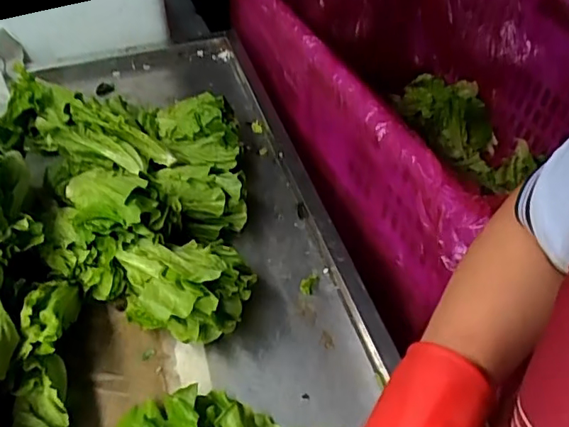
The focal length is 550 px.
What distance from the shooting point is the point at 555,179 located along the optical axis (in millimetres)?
332

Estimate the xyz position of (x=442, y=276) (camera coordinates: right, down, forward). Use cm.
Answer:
(14.7, 5.9, 51.1)

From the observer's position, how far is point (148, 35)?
78.1cm

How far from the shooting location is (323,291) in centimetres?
52.9

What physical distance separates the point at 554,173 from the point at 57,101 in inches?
20.66

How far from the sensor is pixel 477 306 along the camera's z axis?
14.08 inches

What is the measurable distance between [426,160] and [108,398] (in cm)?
34.5

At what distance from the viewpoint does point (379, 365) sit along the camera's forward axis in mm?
466

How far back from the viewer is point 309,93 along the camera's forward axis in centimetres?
65.1

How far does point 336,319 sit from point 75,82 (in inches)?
18.91

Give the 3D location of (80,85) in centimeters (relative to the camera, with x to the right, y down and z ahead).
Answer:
(-27.3, -17.2, 73.3)

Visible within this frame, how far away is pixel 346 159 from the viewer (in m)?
0.636

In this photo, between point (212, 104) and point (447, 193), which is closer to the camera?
point (447, 193)

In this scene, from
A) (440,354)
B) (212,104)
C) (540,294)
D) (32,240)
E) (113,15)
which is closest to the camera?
(440,354)

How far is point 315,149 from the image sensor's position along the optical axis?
699 mm

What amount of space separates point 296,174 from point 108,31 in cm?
43.9

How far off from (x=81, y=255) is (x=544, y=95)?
0.664 meters

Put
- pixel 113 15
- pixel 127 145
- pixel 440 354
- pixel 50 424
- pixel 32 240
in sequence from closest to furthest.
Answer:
pixel 440 354 < pixel 50 424 < pixel 32 240 < pixel 127 145 < pixel 113 15

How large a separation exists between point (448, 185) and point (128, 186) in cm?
27.9

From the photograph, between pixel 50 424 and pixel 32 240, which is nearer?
pixel 50 424

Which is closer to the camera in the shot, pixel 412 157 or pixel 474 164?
pixel 412 157

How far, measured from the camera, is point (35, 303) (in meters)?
0.435

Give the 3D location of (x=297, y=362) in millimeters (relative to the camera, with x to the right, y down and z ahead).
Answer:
(12, 132, 483)
